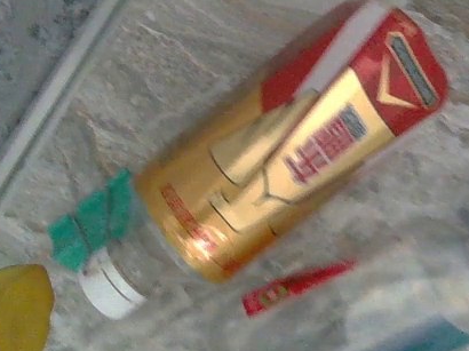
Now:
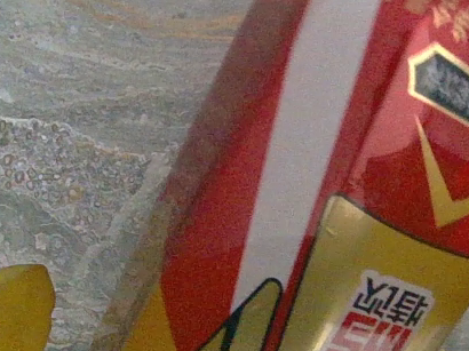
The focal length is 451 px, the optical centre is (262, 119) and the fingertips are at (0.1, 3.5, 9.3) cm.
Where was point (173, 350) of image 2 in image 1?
[259, 108]
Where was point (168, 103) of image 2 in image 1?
[241, 53]
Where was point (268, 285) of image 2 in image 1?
[311, 91]
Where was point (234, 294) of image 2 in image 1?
[295, 91]
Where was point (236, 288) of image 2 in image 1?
[296, 89]
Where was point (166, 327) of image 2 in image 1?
[255, 100]
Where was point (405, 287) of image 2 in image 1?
[360, 120]
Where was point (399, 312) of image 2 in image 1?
[354, 131]
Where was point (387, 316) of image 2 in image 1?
[349, 130]
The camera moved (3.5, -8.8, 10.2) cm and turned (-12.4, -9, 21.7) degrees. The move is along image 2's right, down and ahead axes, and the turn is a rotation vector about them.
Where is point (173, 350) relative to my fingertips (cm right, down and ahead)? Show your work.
In image 1: (259, 108)
Lens distortion: small
With the camera's turn undone = (259, 108) rotated by (12.4, 9, -21.7) degrees = (307, -2)
Parallax in y = -2 - 350 = -352 px
Pixels from centre = -2 - 119 = -121 px
Depth = (focal length · move down - pixels from centre · move ahead) / parallax = (451 · (-8.8) - (-121) · 10.2) / (-352) = (-3968.8 - (-1234.2)) / (-352) = -2734.6 / (-352) = 7.8 cm
Right of the camera = (x - centre x) · depth / focal length = (173 - 262) · 7.8 / 451 = -1.5 cm
Down from the camera = (y - centre y) · depth / focal length = (350 - 119) · 7.8 / 451 = 4.0 cm
Offset = (right, down, depth) - fingertips = (-1.5, 4.0, 7.8) - (0.1, 3.5, 9.3) = (-1.6, 0.5, -1.5) cm
Between the fingers? yes
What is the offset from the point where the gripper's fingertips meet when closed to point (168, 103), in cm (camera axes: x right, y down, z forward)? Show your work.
In image 1: (241, 53)
Lens distortion: small
With the camera's turn undone = (241, 53) rotated by (12.4, 9, -21.7) degrees = (268, -50)
Parallax in y = -50 - 103 = -153 px
Pixels from centre = -50 - 119 = -169 px
Depth = (focal length · move down - pixels from centre · move ahead) / parallax = (451 · (-8.8) - (-169) · 10.2) / (-153) = (-3968.8 - (-1723.8)) / (-153) = -2245 / (-153) = 14.7 cm
Right of the camera = (x - centre x) · depth / focal length = (168 - 262) · 14.7 / 451 = -3.1 cm
Down from the camera = (y - centre y) · depth / focal length = (103 - 119) · 14.7 / 451 = -0.5 cm
Offset = (right, down, depth) - fingertips = (-3.1, -0.5, 14.7) - (0.1, 3.5, 9.3) = (-3.2, -4.0, 5.4) cm
Between the fingers? no
